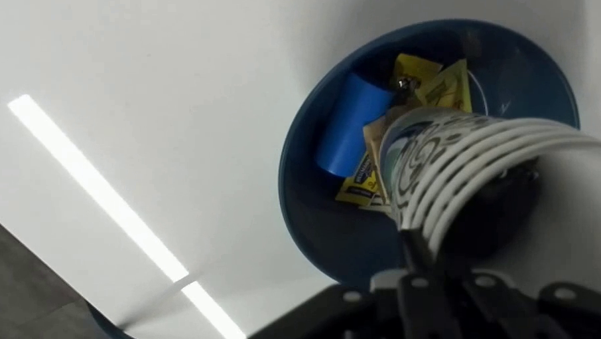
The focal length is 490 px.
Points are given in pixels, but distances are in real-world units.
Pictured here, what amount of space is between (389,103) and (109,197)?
19.0 centimetres

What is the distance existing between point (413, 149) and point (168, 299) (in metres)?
0.249

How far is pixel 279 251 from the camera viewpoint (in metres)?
0.366

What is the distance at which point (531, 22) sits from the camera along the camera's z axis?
296 millimetres

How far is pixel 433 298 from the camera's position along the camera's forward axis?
0.114 m

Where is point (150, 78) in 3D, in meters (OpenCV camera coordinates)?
(-0.085, -0.052, 0.292)

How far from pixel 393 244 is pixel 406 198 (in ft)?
0.433

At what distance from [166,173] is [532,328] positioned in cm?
26.6

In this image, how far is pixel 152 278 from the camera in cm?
36.5

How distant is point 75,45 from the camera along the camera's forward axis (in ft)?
0.915

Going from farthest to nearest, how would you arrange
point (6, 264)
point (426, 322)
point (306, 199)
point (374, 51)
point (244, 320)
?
1. point (6, 264)
2. point (244, 320)
3. point (306, 199)
4. point (374, 51)
5. point (426, 322)

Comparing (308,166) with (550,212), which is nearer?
(550,212)

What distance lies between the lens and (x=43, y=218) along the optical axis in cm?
33.0

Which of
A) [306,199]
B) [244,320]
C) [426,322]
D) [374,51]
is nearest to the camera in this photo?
[426,322]

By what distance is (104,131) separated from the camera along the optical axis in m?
0.305

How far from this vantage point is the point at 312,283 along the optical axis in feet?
1.266

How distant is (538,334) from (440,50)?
0.216 meters

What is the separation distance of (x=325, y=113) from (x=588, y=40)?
0.178m

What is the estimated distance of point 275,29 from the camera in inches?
11.21

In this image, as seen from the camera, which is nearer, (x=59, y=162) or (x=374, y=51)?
(x=374, y=51)

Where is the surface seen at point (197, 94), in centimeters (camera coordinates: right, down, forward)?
(-6.1, -4.4, 29.9)

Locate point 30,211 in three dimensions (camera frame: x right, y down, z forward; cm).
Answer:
(-17.2, 2.7, 32.6)

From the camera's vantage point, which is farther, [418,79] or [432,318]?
[418,79]
